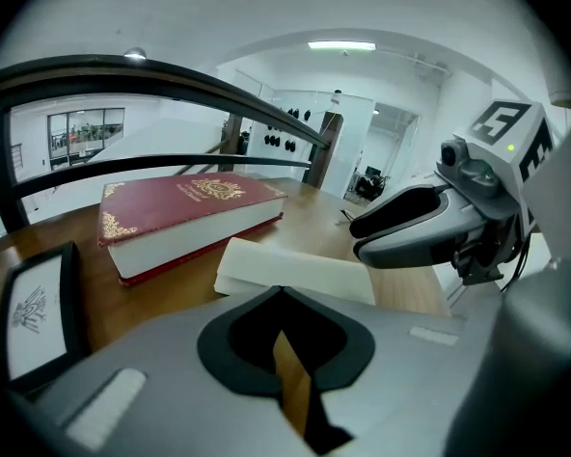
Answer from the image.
Depth check: which is nearer the camera, the surface at (302,104) or the surface at (252,148)? Tell me briefly.

That would be the surface at (302,104).

What's the 3D distance the surface at (252,148) to the surface at (396,257), in meters? Tell me briefly.

I get 4.09 m.

How far does the camera sit from the surface at (295,292), in meters? Tell me briefly.

0.10 m, roughly.

How far off is the surface at (385,133) from whoever took this picture, in meters? Tell me briefly.

It's about 3.48 m away.

